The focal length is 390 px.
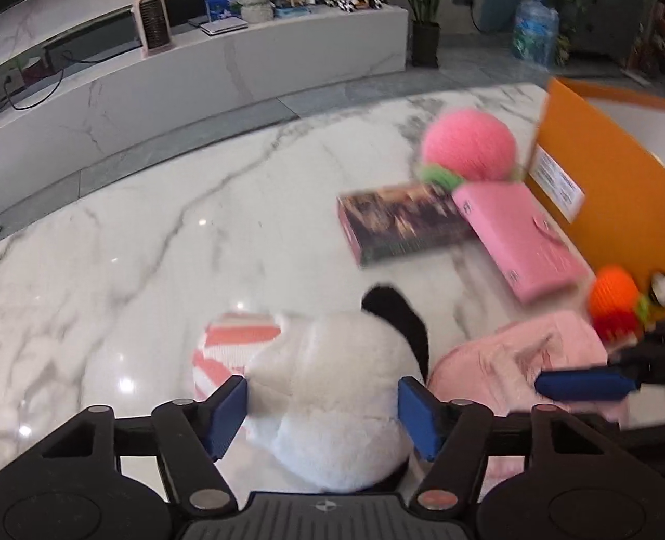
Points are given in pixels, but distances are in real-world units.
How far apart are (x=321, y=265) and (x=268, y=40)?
50.09 inches

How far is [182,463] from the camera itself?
0.066 meters

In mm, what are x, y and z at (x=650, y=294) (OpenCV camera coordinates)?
(234, 13, 214)

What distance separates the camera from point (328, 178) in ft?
1.168

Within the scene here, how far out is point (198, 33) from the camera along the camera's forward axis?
119.7cm

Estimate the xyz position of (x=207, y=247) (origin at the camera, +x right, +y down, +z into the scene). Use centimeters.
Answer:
(-10.0, -1.9, 30.1)

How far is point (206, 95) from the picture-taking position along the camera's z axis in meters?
1.259

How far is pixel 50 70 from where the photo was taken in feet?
3.481

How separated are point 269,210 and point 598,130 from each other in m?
0.283

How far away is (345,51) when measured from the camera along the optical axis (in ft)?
4.577

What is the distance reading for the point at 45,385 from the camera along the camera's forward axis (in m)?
0.217

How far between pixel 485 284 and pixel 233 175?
25.1 centimetres

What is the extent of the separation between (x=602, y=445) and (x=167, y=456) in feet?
0.311

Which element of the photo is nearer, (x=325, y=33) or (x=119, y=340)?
(x=119, y=340)

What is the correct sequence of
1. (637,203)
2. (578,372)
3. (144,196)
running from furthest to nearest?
(144,196)
(637,203)
(578,372)

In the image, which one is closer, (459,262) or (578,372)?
(578,372)

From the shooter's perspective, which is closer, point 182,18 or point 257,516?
point 257,516

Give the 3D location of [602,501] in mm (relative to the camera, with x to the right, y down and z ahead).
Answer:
(49, 40, 47)

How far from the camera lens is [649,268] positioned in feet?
0.697

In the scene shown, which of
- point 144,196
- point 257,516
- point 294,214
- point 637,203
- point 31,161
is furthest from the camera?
point 31,161

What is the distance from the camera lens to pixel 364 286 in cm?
27.1

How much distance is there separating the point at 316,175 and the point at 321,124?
4.02 inches

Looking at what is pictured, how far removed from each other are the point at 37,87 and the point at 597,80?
295.9 cm
